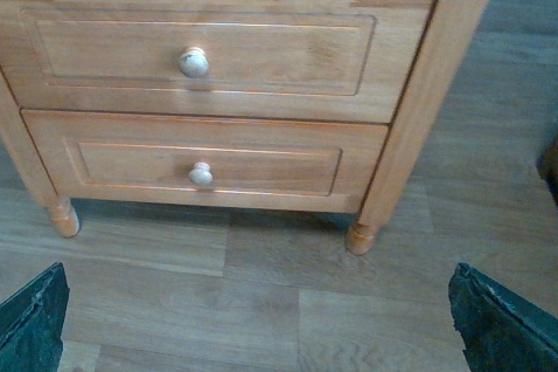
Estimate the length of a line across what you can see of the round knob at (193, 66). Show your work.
Actual size ≈ 2.4 cm
Edges: (188, 48), (197, 76)
Size in pixels = √((197 − 188)² + (76 − 48)²) = 29 px
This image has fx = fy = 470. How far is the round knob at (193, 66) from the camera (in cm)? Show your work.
Distance = focal length × actual size / size in pixels = 470 × 2.4 / 29 = 38.9 cm
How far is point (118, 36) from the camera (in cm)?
39.6
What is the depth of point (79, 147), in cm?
51.1
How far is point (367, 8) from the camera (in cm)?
35.5
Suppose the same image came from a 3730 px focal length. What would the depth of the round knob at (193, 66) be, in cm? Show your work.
Distance = focal length × actual size / size in pixels = 3730 × 2.4 / 29 = 308.7 cm
